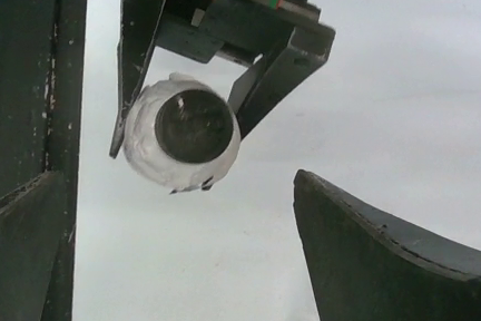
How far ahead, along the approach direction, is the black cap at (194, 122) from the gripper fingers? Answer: 2.7 centimeters
